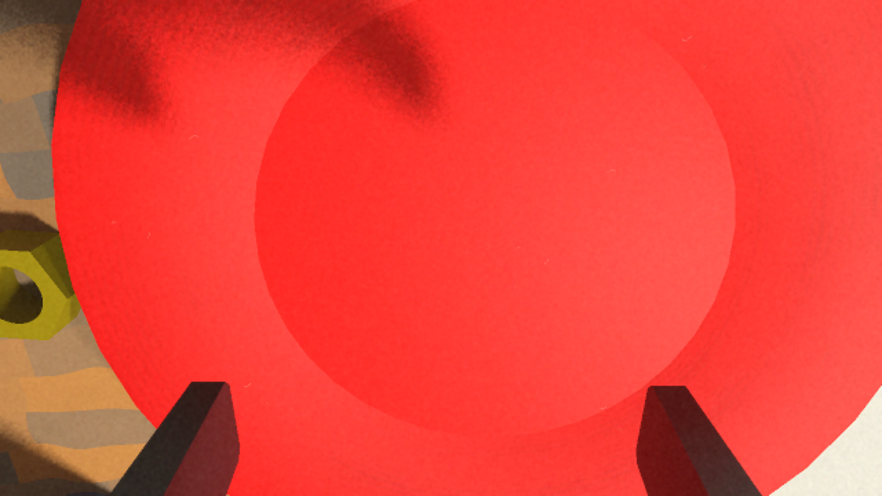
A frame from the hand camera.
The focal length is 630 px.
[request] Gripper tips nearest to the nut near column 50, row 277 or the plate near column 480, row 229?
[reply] The plate.
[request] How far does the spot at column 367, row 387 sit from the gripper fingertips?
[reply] About 12.2 cm.
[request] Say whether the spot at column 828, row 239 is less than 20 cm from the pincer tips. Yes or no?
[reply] Yes.
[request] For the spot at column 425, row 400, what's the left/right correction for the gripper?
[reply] 0.6 cm left.
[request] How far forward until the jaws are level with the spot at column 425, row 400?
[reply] About 9.5 cm.
